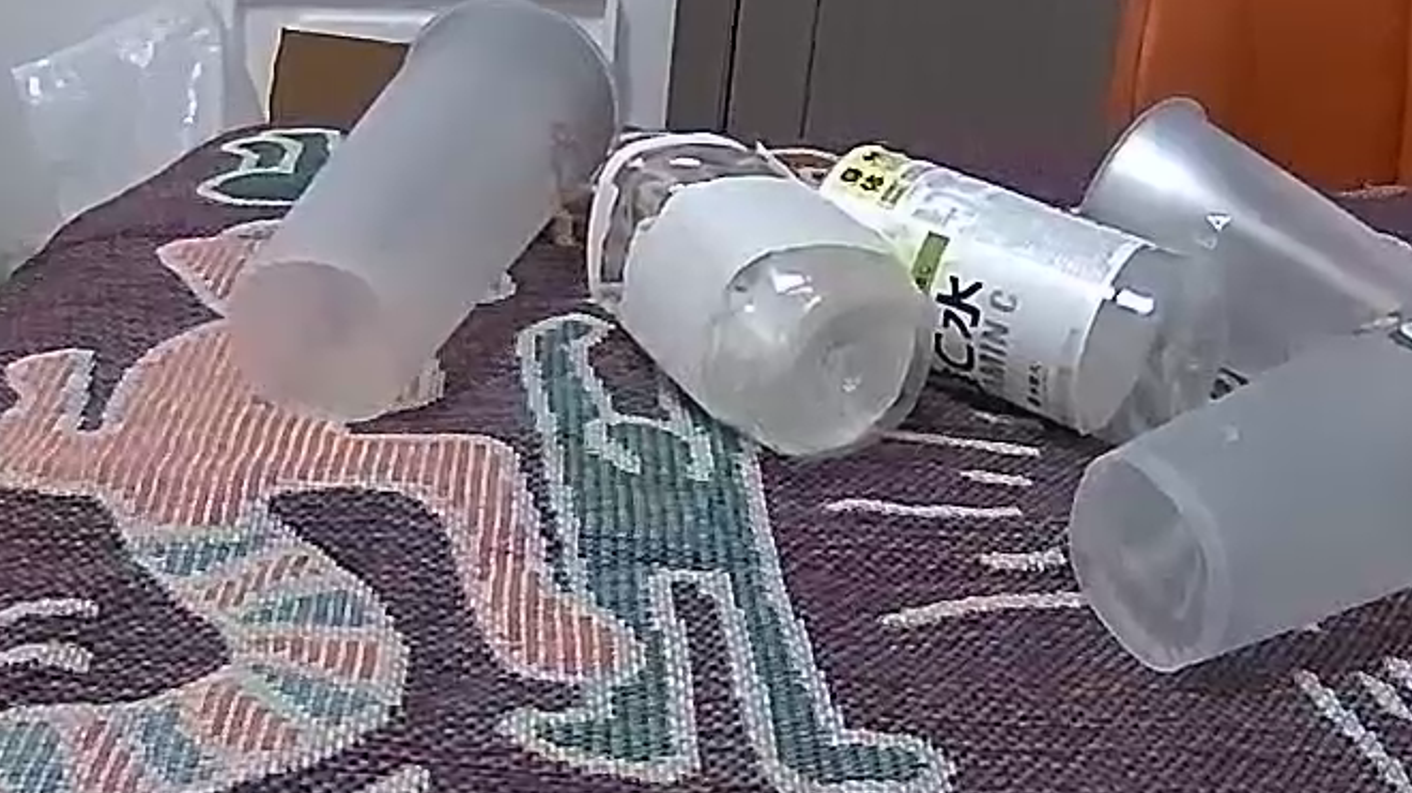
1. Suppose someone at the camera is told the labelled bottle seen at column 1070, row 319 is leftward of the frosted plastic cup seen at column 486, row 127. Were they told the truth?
no
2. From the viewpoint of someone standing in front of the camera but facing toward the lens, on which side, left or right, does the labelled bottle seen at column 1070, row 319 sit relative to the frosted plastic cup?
left
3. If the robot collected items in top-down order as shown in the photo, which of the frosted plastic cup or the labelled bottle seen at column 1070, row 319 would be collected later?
the labelled bottle
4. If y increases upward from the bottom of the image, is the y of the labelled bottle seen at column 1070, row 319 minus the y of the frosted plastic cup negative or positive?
negative
